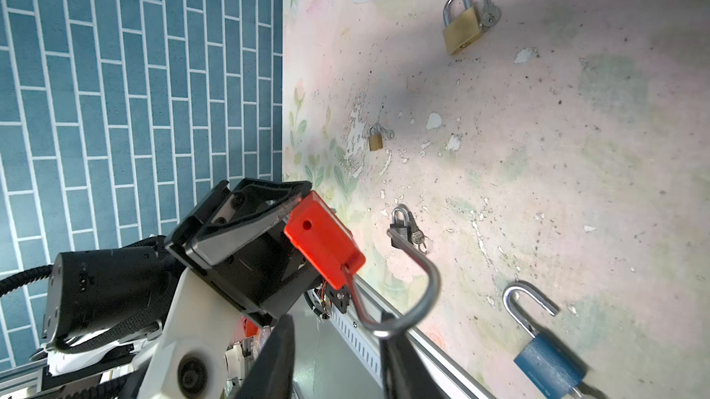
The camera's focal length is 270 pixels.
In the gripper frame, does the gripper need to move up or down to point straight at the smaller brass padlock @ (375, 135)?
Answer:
down
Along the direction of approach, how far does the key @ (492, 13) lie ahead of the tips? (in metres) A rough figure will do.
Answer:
0.22
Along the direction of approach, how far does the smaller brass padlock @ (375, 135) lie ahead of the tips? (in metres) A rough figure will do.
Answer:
0.31
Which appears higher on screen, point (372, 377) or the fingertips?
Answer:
the fingertips
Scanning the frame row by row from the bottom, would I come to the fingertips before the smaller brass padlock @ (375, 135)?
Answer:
yes
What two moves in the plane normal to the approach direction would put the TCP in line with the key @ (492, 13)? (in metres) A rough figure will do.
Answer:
0.15 to the right, 0.10 up
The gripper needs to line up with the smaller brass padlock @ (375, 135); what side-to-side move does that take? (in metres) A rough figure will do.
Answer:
0.07 to the right
